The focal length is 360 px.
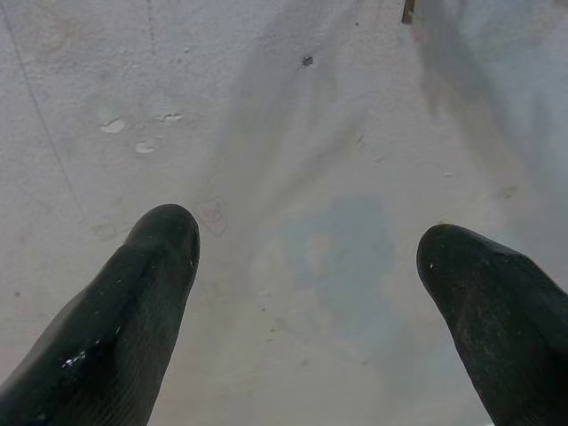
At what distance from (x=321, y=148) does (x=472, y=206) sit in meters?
0.19

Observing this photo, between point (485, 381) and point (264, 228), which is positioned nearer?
point (485, 381)

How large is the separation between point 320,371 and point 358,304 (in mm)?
132

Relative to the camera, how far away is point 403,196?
35.7cm

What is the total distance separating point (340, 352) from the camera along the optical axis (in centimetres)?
48.7

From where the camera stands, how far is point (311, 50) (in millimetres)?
268

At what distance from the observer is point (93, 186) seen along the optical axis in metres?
0.29

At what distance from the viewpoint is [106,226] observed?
0.32m

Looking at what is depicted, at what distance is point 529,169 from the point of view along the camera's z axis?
0.37 m

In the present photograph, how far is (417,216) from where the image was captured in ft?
1.23

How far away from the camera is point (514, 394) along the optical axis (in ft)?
0.22

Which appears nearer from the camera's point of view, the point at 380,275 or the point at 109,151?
the point at 109,151

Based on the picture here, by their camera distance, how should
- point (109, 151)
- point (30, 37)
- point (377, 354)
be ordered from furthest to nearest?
1. point (377, 354)
2. point (109, 151)
3. point (30, 37)

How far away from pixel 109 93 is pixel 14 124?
7.2 cm

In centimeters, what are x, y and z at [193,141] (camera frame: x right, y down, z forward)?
(-7.5, -5.9, 28.9)

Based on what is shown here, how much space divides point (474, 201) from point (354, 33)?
22.0cm

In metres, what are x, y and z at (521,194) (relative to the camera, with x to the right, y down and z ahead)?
(0.252, -0.023, 0.385)

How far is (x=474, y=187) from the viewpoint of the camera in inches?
14.43

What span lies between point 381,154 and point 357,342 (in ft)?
0.89

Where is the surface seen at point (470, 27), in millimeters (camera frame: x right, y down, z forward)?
(144, -148, 280)

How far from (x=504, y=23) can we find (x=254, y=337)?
399mm

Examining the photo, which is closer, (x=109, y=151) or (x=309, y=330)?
(x=109, y=151)

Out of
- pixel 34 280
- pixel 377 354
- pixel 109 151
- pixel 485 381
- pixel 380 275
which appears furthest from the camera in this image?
pixel 377 354
